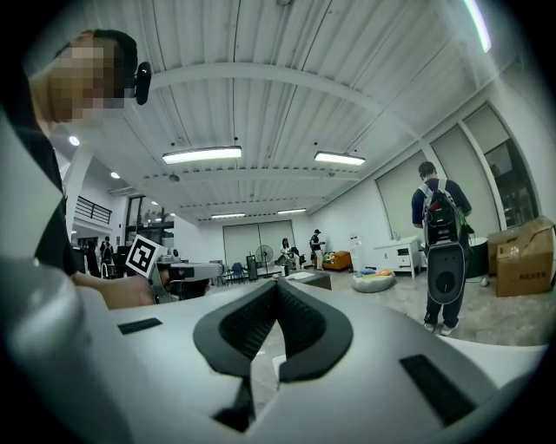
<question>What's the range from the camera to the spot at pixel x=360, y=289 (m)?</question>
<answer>2.22</answer>
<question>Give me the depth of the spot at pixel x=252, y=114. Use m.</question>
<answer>1.49</answer>
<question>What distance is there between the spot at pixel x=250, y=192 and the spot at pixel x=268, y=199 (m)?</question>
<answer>0.87</answer>
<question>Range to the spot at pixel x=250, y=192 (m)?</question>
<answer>3.74</answer>
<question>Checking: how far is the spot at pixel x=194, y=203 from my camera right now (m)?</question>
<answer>3.75</answer>
